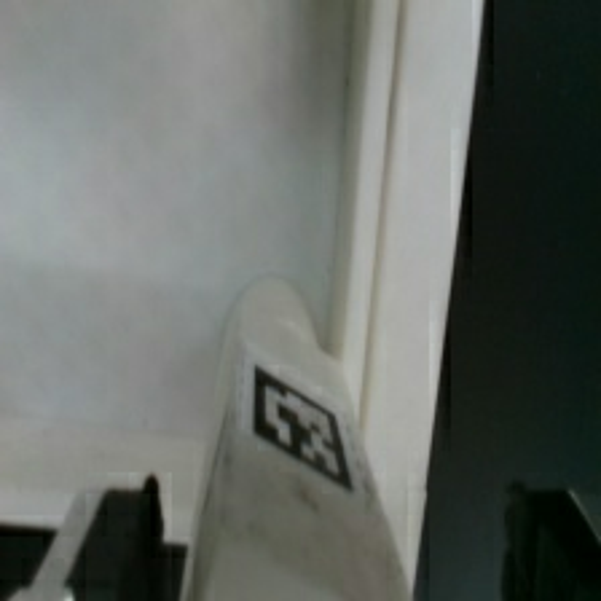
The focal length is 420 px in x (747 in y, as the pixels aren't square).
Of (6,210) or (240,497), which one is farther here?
(6,210)

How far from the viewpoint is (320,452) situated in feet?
0.286

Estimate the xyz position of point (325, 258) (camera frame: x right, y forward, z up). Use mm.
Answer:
(7, 142, 7)

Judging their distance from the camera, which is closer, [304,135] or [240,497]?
[240,497]

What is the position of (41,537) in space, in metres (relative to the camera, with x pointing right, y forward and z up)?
(-0.091, 0.147, -0.047)

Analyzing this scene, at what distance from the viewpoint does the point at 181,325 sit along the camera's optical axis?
0.140 meters

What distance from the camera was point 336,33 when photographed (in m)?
0.132

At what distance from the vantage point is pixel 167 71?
0.421 ft

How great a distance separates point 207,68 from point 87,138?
0.038 m

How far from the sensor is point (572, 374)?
0.161m

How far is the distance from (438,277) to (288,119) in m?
0.054

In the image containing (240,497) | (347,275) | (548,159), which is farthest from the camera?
(548,159)

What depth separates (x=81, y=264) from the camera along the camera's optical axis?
0.439 ft

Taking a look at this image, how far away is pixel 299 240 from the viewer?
140 mm

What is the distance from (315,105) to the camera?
13.4cm

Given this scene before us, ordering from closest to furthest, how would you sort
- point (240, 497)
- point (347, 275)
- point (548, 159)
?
point (240, 497)
point (347, 275)
point (548, 159)

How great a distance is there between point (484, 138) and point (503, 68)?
1.4 centimetres

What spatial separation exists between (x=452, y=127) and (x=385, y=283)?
1.15 inches

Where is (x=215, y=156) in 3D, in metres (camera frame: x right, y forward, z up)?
(-0.028, 0.134, 0.025)

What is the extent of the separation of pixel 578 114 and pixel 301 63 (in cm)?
9.6

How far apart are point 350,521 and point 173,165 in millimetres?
88

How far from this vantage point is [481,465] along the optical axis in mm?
162

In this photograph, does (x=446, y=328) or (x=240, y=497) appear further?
(x=446, y=328)
